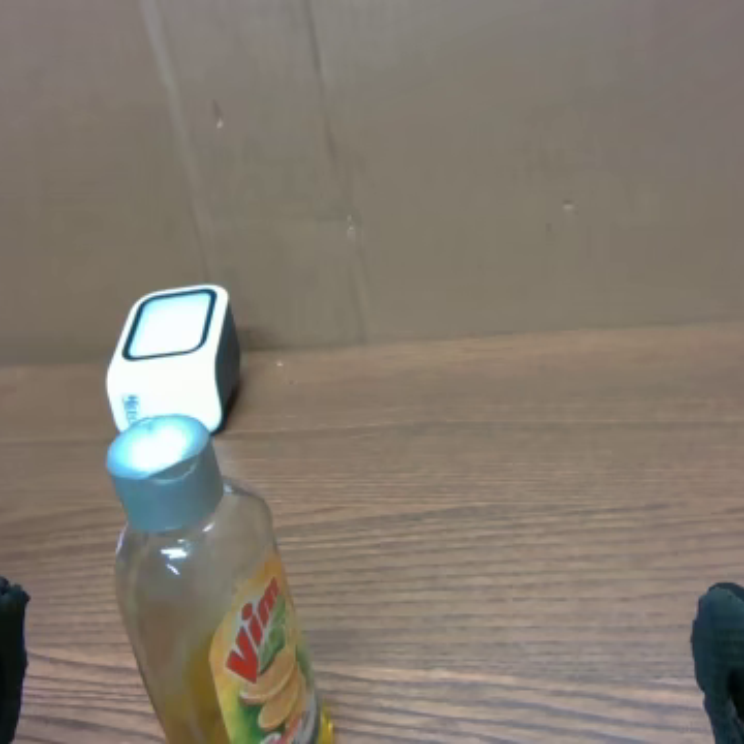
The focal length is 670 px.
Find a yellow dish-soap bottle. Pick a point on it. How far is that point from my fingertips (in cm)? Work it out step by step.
Where the fingertips would meet: at (373, 615), depth ≈ 9.5 cm
Yellow dish-soap bottle: at (199, 569), depth ≈ 21.2 cm
Ahead = object depth − fingertip depth = 21.2 − 9.5 = 11.7 cm
Right of the fingertips ≈ -5.5 cm
Down from the fingertips ≈ 2.8 cm
Straight-line distance = √(ahead² + right² + down²) = √(11.7² + (-5.5)² + 2.8²) = 13.2 cm
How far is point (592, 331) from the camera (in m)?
0.60
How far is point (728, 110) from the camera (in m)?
0.51
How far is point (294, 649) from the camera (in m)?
0.24
